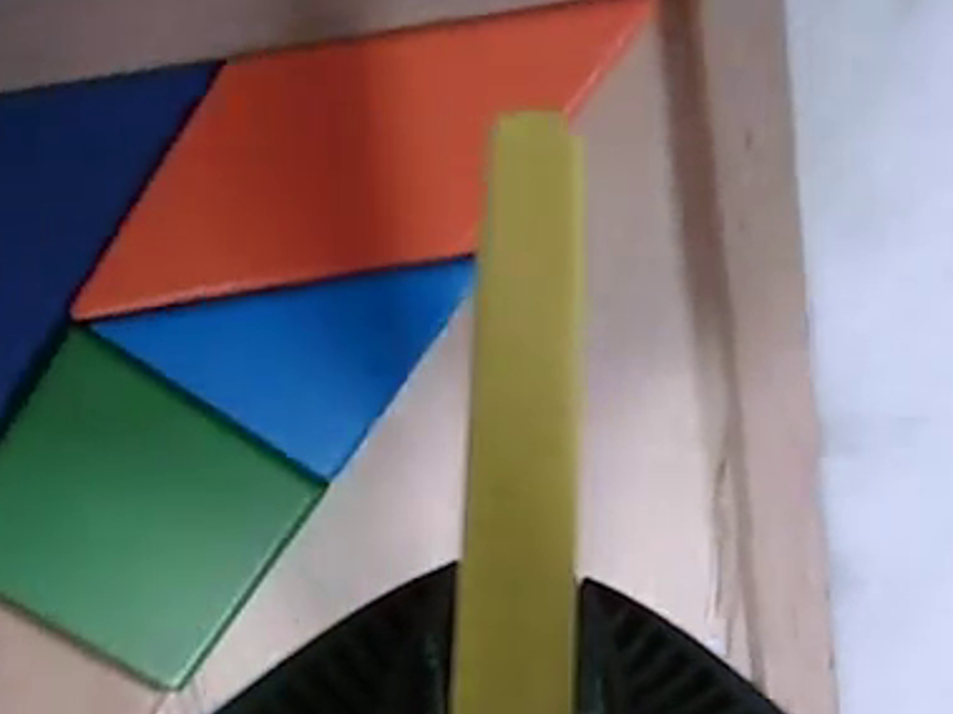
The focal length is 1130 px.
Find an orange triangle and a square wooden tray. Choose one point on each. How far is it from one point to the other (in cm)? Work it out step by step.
Orange triangle: at (355, 154), depth: about 13.7 cm
Square wooden tray: at (743, 192), depth: about 14.6 cm
Offset in the image plane: about 4.8 cm
Depth offset = 14.6 - 13.7 = 0.9 cm
Distance = sqrt(offset in the image plane^2 + depth offset^2) = sqrt(4.8^2 + 0.9^2) = 4.9 cm
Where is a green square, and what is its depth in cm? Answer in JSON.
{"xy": [129, 506], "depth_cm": 14.7}
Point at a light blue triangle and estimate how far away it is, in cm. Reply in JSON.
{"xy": [290, 353], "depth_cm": 14.3}
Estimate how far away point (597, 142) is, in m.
0.142
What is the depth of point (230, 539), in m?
0.149
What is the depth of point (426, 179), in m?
0.139
